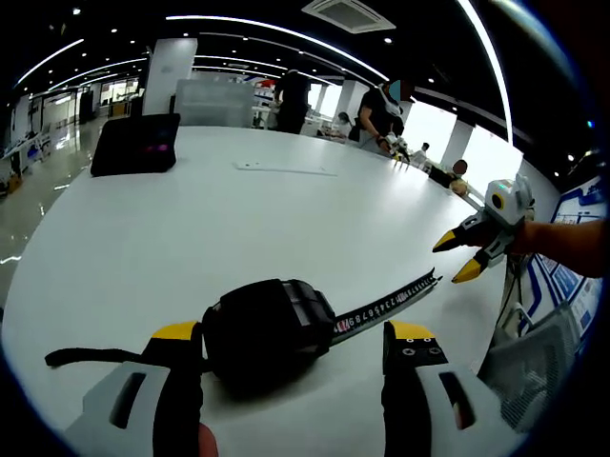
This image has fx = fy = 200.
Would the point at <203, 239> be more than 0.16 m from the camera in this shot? Yes.
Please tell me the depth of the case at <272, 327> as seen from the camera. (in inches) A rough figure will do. 4 in.
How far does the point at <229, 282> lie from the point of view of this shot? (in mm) 202 mm.
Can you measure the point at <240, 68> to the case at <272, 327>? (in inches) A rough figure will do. 295 in.
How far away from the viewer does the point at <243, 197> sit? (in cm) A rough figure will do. 35 cm.
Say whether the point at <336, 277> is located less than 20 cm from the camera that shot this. No.
